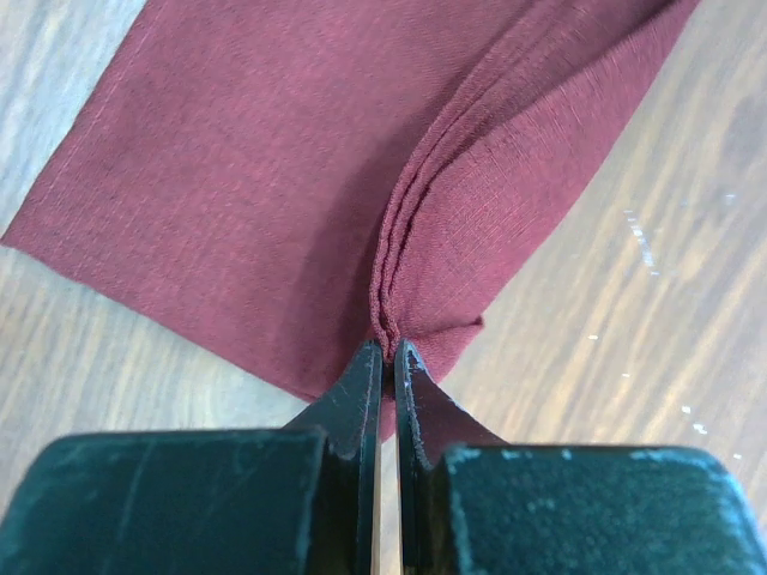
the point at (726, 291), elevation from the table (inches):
0.0
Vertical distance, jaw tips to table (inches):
2.8
